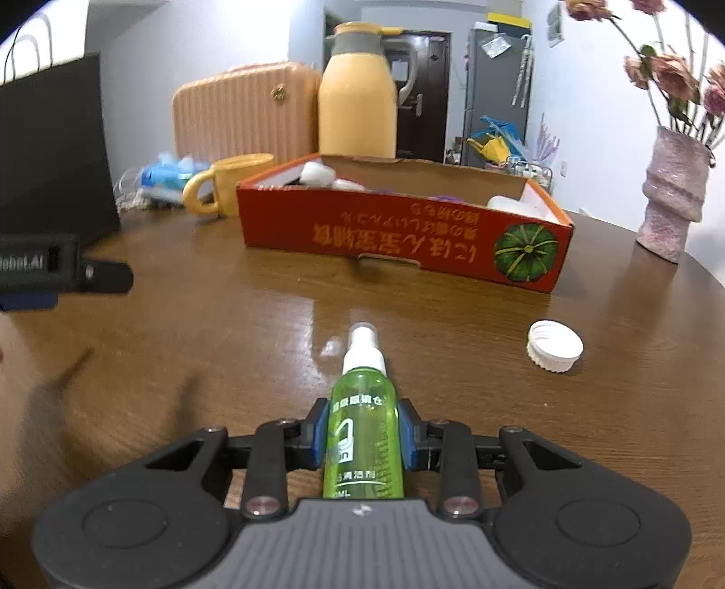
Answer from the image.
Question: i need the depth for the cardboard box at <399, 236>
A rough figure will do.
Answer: 12 inches

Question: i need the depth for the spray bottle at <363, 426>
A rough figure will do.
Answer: 5 inches

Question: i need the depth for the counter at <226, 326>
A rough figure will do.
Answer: 9 inches

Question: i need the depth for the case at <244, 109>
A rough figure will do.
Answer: 19 inches

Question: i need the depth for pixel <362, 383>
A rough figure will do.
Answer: 5 inches

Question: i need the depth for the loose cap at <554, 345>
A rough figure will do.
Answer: 8 inches

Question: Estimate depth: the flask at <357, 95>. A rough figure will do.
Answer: 18 inches

